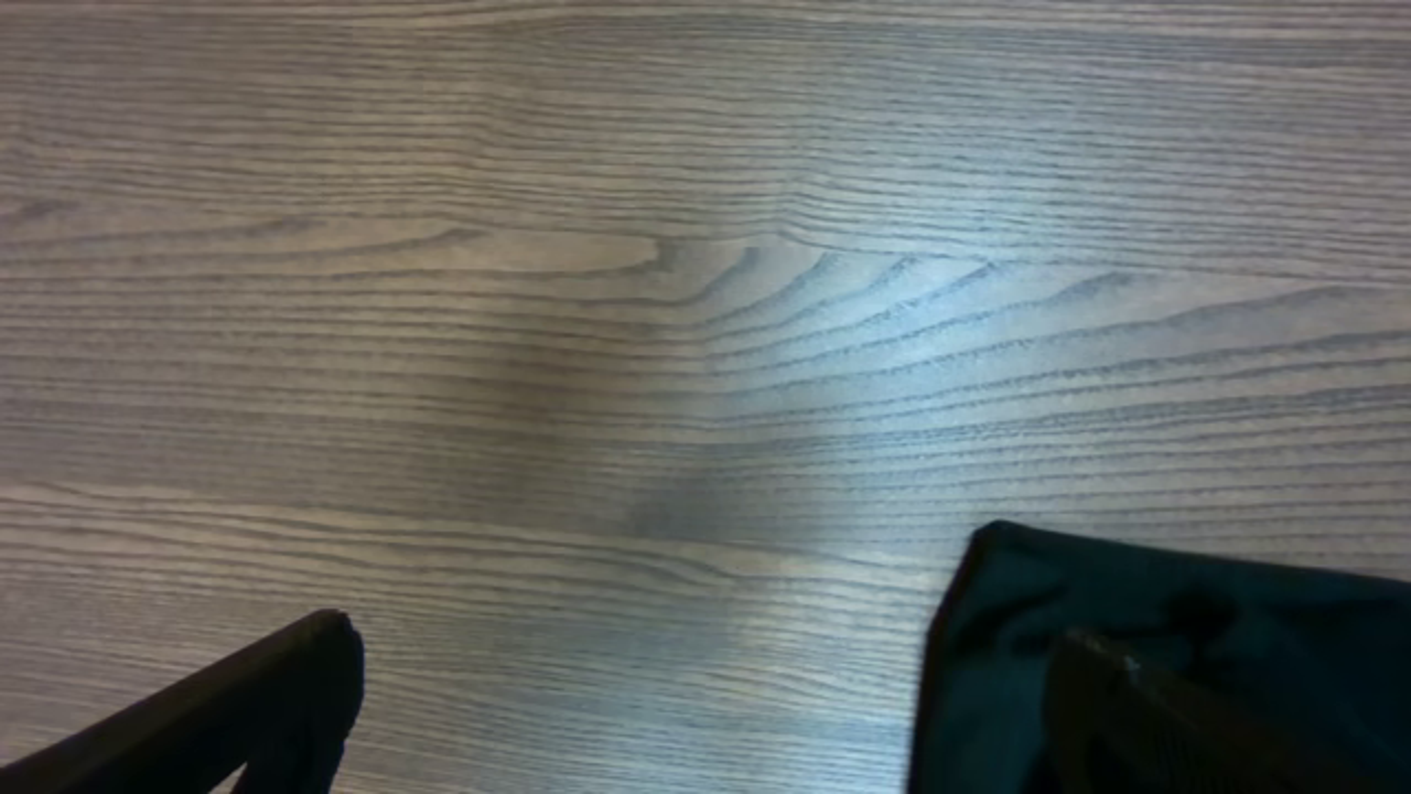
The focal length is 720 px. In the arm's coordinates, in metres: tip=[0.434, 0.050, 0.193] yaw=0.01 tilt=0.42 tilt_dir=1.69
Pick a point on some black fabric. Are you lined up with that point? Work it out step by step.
Black fabric: pixel (1282, 636)
Going straight down, the gripper lands at: (728, 462)
Error right in the picture ~ 0.220 m
Error up in the picture ~ -0.066 m
Picture right, in the arm's axes = (cos(yaw), sin(yaw)) = (cos(0.01), sin(0.01)) = (1.000, 0.010)
Picture up, in the arm's axes = (-sin(yaw), cos(yaw)) = (-0.010, 1.000)
Move = error right * picture right + error up * picture up = 0.220 * (1.000, 0.010) + (-0.066) * (-0.010, 1.000) = (0.221, -0.064) m
Goal = tip + move = (0.434, 0.050) + (0.221, -0.064) = (0.655, -0.014) m
Length of the move = sqrt(0.221**2 + (-0.064)**2) = 0.230 m
Lined up (within 0.02 m)? 0.230 >= 0.02, so no
